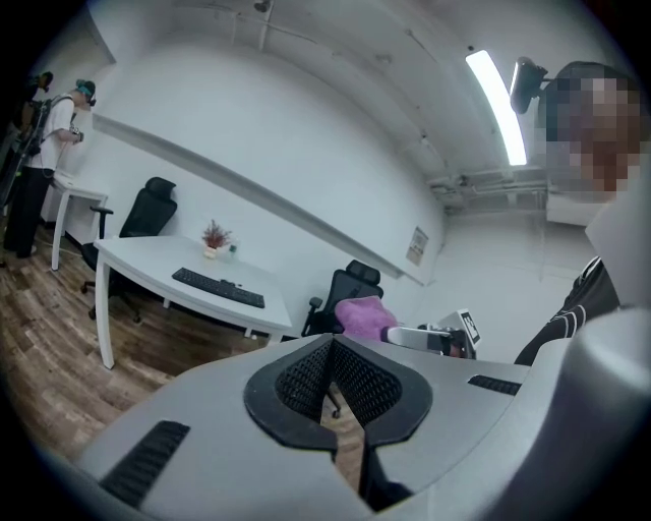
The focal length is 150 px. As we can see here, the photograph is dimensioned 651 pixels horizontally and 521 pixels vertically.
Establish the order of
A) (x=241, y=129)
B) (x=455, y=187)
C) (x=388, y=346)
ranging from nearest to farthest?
(x=388, y=346)
(x=241, y=129)
(x=455, y=187)

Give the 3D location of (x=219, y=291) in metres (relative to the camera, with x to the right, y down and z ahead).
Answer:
(-0.481, 0.137, 0.583)

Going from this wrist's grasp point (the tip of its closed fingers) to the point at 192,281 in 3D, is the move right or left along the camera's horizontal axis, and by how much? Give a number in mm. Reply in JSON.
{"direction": "left", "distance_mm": 589}

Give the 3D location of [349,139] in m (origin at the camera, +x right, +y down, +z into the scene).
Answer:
(0.242, -1.432, 1.537)

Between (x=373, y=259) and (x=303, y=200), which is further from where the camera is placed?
(x=373, y=259)

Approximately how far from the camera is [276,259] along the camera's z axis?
5.100ft

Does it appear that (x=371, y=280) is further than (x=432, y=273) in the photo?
No

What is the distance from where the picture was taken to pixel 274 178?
4.218 ft

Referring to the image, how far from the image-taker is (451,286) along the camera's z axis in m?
2.15

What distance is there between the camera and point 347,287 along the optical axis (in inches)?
57.85

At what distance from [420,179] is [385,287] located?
186.9cm

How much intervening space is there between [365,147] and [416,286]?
233.2 centimetres

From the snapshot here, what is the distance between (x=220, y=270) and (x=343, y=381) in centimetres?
105.0

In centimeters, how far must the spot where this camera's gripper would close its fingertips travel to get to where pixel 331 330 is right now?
129.7

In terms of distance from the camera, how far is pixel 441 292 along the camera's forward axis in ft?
7.36

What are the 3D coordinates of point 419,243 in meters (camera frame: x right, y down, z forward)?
(1.482, -0.274, 2.292)

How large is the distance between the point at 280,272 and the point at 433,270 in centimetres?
267.8

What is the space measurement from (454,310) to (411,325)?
2.622 ft

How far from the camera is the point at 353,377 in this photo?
0.08 m

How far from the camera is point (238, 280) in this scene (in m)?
0.88

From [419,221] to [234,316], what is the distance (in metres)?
2.65

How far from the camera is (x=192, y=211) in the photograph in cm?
112.6

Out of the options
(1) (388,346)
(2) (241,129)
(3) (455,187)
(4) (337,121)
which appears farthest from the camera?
(3) (455,187)

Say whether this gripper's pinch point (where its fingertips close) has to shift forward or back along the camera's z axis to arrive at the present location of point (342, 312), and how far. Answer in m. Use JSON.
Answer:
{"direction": "forward", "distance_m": 0.098}

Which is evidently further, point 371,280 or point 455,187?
point 455,187

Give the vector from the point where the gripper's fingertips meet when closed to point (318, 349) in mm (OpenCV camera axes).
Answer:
(-14, 3, -22)

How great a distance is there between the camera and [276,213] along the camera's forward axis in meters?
1.49
